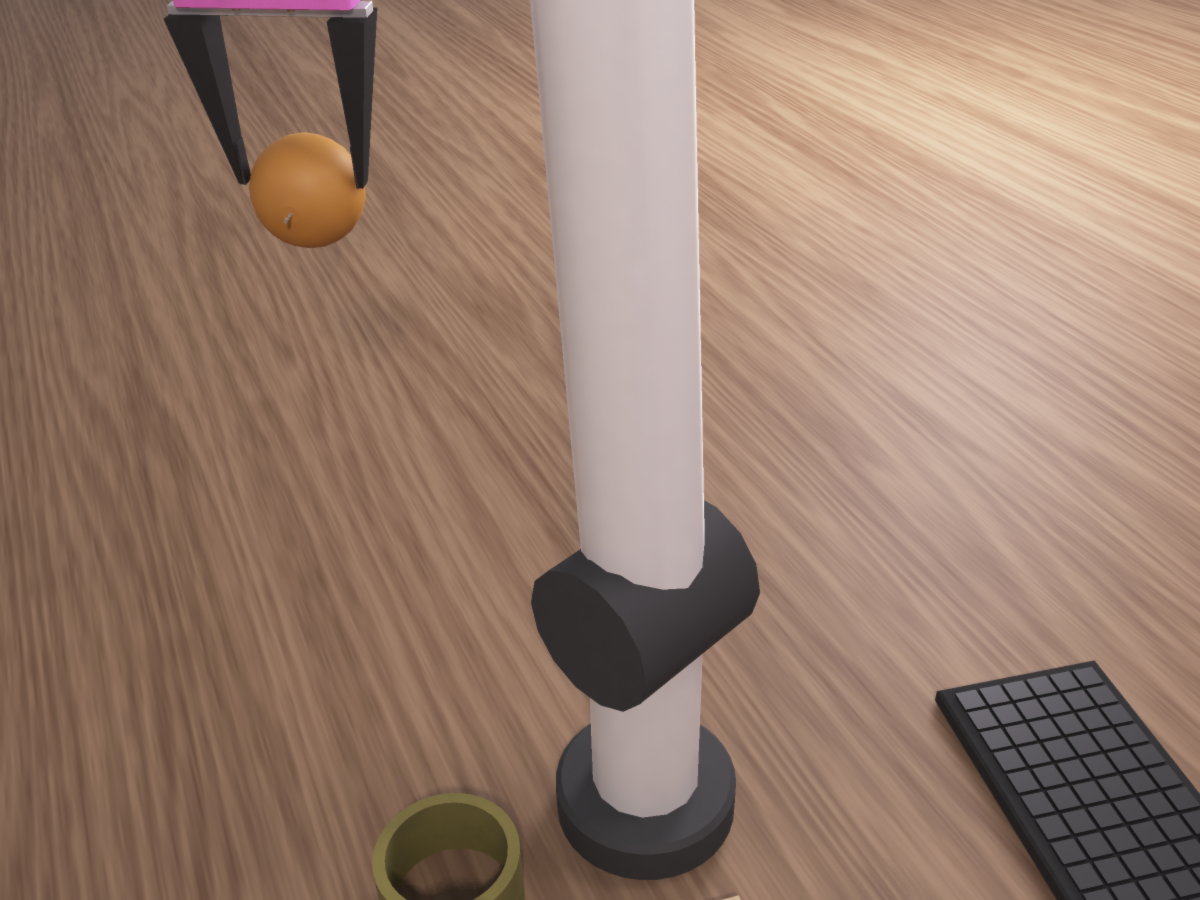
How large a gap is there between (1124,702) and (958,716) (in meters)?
0.124

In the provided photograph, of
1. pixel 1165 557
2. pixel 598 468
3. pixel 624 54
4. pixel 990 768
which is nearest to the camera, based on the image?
pixel 624 54

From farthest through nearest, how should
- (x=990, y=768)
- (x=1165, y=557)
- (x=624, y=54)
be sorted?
1. (x=1165, y=557)
2. (x=990, y=768)
3. (x=624, y=54)

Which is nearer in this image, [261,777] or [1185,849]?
[1185,849]

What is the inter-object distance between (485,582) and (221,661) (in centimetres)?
22.1

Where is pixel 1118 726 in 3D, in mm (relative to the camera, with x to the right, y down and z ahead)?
(371, 198, 842)

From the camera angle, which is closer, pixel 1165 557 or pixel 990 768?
pixel 990 768

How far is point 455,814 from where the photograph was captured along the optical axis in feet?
2.515

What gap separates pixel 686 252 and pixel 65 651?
0.662 m

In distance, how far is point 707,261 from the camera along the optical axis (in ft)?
4.870

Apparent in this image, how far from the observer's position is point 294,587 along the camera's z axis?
3.290ft

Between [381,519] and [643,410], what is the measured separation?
0.543 m

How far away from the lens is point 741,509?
1076 millimetres

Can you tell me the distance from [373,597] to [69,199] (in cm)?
102.3

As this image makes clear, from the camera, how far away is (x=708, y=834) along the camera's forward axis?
0.756 m

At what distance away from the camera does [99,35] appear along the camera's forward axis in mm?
2355

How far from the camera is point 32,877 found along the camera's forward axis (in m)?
0.776

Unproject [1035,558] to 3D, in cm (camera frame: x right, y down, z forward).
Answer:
(37.5, 9.3, 101.2)

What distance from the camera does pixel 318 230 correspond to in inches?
30.16

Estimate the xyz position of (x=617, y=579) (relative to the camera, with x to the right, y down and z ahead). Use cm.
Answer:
(1.0, 7.1, 64.6)

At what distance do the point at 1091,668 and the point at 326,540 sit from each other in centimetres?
64.2

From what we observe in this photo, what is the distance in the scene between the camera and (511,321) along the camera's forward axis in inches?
53.94
